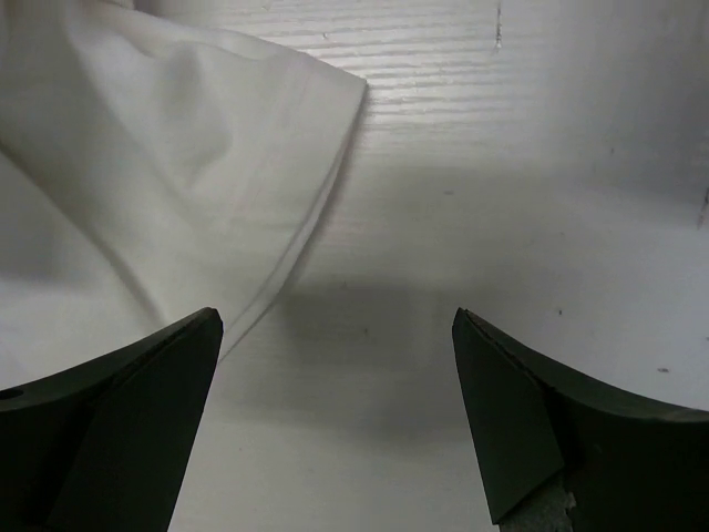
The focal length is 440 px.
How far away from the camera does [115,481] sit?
0.281 feet

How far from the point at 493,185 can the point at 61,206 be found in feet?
0.60

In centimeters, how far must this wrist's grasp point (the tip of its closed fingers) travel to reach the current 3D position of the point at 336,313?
4.0

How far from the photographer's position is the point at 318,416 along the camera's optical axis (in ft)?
0.67

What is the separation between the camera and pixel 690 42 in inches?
5.87

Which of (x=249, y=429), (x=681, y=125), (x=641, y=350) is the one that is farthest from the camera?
(x=249, y=429)

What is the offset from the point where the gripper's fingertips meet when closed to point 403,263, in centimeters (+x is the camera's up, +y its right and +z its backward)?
(2.0, 2.7, -3.1)

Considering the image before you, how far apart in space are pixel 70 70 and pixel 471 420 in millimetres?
199

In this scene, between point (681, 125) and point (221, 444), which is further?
point (221, 444)

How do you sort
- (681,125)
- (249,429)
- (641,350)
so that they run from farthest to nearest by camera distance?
(249,429) > (641,350) > (681,125)

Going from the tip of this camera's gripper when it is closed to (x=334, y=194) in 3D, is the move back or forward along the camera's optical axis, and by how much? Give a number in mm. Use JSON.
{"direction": "forward", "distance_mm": 26}

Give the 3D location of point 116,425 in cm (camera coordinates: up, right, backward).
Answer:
(-3.0, -4.7, -8.6)

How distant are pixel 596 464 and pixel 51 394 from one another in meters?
0.09

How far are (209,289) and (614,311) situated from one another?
17.2 centimetres

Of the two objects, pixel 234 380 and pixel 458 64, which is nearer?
pixel 458 64

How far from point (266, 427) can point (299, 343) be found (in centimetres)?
4.9

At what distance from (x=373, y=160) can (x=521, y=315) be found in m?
0.09

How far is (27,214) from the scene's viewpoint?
0.626ft

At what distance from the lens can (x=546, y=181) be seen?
0.17 m

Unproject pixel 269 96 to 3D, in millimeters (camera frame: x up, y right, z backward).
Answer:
(68, -33, -168)

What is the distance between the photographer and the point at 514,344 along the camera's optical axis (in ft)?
0.36

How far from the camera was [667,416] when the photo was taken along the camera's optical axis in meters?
0.06

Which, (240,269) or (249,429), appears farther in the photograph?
(249,429)

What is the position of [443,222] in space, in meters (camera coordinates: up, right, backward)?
(0.020, 0.036, -0.174)

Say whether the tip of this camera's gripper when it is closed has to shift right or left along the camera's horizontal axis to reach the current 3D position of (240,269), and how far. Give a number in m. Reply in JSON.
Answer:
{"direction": "left", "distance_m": 0.043}

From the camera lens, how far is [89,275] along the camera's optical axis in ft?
0.64

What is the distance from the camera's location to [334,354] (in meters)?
0.20
